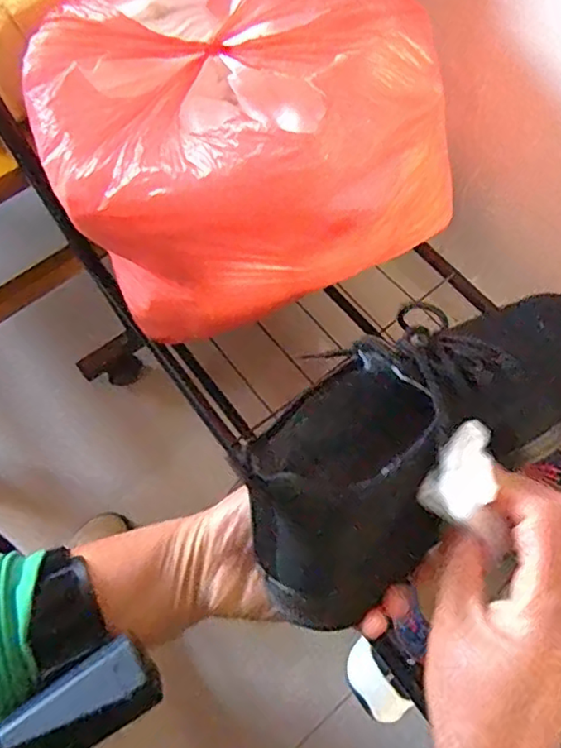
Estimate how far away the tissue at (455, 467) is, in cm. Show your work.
Endpoints: (489, 430), (441, 518)
Real size ~ 4.8 cm
Apparent size = sqrt((489 - 441)**2 + (518 - 430)**2) = 100 px
Focal length ~ 600 px
Distance = focal length * real size / apparent size = 600 * 4.8 / 100 = 28.8 cm
